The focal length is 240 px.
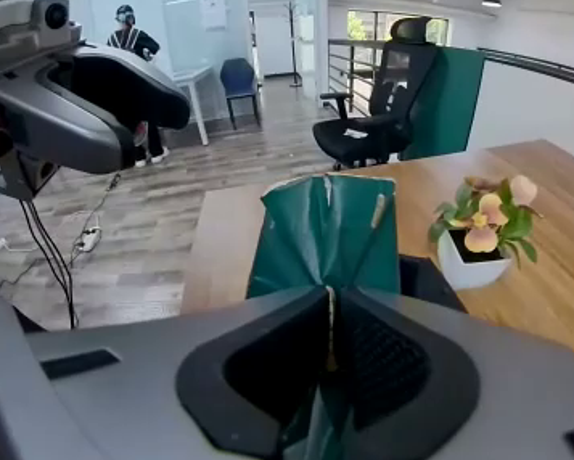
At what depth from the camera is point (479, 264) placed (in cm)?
21.6

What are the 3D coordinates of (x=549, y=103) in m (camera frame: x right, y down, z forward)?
(0.823, -0.355, 0.415)

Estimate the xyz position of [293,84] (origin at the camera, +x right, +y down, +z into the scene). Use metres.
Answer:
(0.029, -2.766, 4.133)

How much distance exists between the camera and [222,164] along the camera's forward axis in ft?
7.35

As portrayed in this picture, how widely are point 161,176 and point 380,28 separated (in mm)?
4870

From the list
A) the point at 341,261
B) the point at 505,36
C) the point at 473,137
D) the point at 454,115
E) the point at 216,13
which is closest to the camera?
the point at 341,261

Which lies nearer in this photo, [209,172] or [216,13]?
[209,172]

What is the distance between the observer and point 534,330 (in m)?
0.20

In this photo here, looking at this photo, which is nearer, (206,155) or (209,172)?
(209,172)

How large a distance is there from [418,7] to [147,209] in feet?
19.81

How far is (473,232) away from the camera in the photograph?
0.20m

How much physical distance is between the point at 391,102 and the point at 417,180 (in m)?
1.15

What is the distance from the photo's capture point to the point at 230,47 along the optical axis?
269.6 centimetres

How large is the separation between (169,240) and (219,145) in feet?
4.61

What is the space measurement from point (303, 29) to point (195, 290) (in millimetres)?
3971

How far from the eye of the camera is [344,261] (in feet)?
0.39

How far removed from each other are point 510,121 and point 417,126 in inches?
26.96

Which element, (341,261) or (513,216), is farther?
(513,216)

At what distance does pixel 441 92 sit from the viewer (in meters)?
0.95

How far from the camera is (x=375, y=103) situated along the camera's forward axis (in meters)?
1.43

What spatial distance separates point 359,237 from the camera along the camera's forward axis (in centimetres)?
12.1

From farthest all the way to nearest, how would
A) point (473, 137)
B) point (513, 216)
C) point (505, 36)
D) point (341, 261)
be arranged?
point (505, 36) → point (473, 137) → point (513, 216) → point (341, 261)

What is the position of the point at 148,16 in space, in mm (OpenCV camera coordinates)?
(-2027, -2606, 2322)
